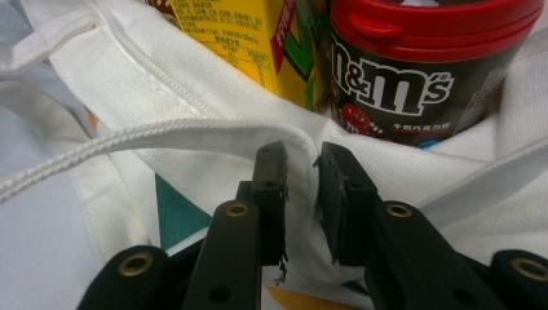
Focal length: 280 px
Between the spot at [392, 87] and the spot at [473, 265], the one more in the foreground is the spot at [473, 265].
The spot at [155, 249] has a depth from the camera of 6 centimetres.
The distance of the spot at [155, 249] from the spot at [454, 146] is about 11 centimetres.
